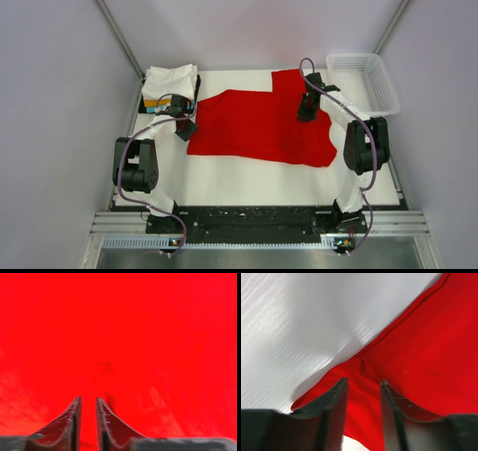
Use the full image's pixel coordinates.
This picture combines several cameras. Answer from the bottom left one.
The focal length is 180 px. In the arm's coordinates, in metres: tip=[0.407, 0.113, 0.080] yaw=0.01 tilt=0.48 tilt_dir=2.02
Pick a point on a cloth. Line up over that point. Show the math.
Cloth: pixel (83, 328)
Where the gripper would land: (101, 371)
Error right in the image: about -0.018 m
Error up in the image: about 0.047 m
Image right, in the arm's axes = (cos(yaw), sin(yaw)) = (cos(0.01), sin(0.01)) = (1.000, 0.010)
Image up, in the arm's axes = (-sin(yaw), cos(yaw)) = (-0.010, 1.000)
Move = error right * image right + error up * image up = -0.018 * (1.000, 0.010) + 0.047 * (-0.010, 1.000) = (-0.018, 0.047) m
Goal = tip + move = (0.407, 0.113) + (-0.018, 0.047) = (0.389, 0.160) m
Distance to move = sqrt((-0.018)^2 + 0.047^2) = 0.050 m
Lined up before moving (within 0.02 m)? 0.050 >= 0.02, so no
